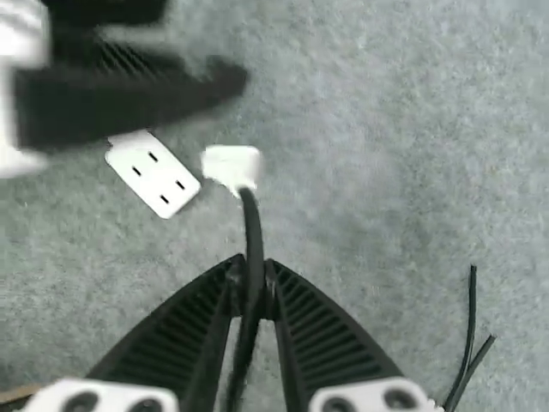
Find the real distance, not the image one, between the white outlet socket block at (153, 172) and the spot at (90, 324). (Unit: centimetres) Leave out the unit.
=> 10.3
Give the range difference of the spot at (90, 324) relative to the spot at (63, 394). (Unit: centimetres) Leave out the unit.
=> 17.2
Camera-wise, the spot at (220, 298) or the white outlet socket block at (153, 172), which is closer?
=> spot at (220, 298)
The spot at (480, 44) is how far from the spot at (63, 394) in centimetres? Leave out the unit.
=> 32.4
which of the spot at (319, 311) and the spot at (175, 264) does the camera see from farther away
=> spot at (175, 264)
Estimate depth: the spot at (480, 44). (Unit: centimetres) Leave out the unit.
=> 28.5
